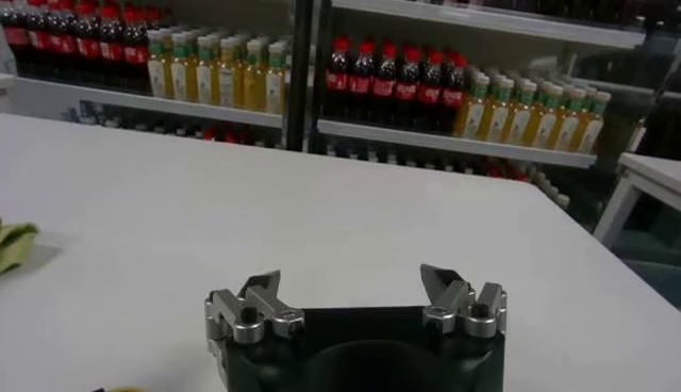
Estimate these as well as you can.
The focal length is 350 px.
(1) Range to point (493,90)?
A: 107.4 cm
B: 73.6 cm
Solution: A
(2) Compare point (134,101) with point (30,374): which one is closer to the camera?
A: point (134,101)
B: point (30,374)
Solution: B
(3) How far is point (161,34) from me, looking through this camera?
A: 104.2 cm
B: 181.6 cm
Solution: A
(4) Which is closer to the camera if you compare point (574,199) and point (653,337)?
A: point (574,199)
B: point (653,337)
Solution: B
